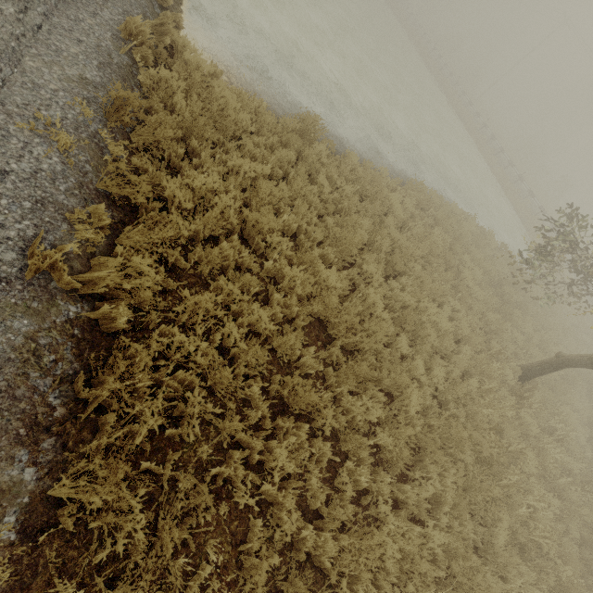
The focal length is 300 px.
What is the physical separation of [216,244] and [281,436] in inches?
124

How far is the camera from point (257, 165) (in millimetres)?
6047

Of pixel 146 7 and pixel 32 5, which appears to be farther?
pixel 146 7

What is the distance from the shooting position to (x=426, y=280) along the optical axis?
809 cm

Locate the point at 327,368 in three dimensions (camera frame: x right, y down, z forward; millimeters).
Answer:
(523, 1210, 4996)

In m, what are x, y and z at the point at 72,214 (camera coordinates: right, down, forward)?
(-2.41, -0.88, 3.20)

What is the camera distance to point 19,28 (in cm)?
394

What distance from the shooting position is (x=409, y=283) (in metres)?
7.55

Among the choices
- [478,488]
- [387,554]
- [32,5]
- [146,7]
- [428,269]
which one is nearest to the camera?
[387,554]

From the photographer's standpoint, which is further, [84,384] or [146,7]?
[146,7]

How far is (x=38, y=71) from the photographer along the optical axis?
12.7 feet

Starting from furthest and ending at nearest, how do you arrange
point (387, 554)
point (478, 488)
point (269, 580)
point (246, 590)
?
1. point (478, 488)
2. point (387, 554)
3. point (269, 580)
4. point (246, 590)

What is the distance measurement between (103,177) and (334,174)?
550 cm

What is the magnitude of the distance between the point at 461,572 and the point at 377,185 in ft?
27.2

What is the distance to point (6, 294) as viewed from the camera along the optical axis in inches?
106

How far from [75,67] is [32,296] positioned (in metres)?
3.69

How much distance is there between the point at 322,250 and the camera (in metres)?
6.15

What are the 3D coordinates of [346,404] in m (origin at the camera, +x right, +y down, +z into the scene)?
(0.82, 1.78, 4.90)

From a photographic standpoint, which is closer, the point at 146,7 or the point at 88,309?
the point at 88,309

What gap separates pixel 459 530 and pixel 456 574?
0.77 m

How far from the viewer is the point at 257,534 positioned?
11.3ft
